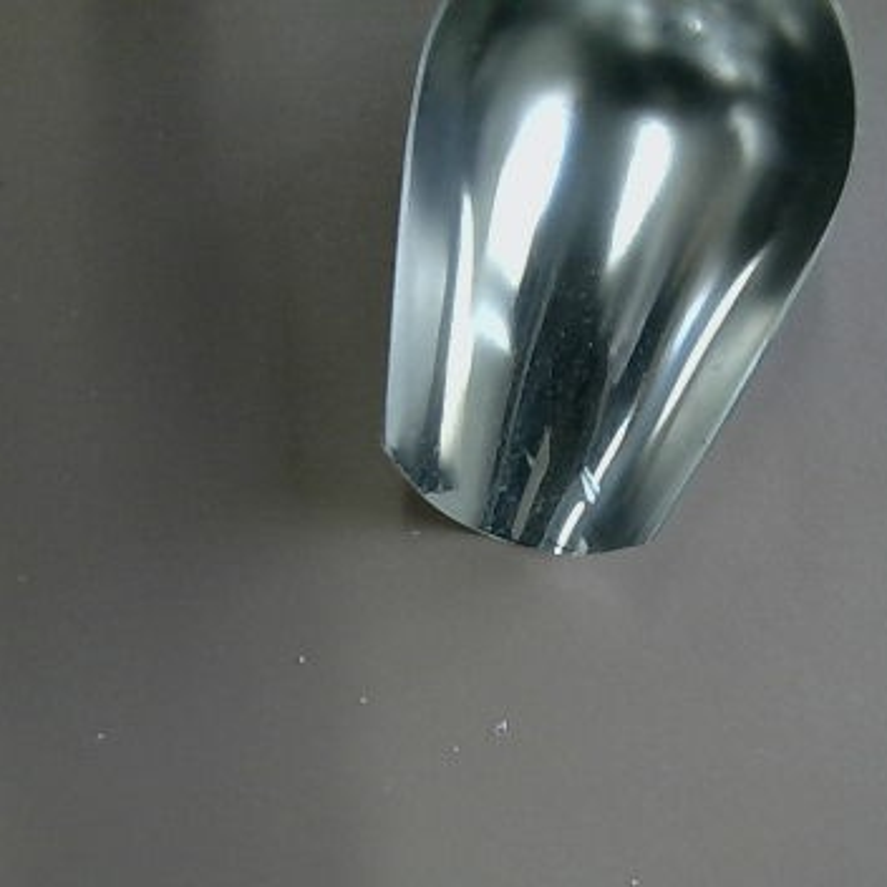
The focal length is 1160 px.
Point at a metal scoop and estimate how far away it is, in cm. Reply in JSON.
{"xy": [628, 165], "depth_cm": 27.4}
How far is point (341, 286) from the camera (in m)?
0.291
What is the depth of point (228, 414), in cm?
29.2
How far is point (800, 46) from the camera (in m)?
0.252
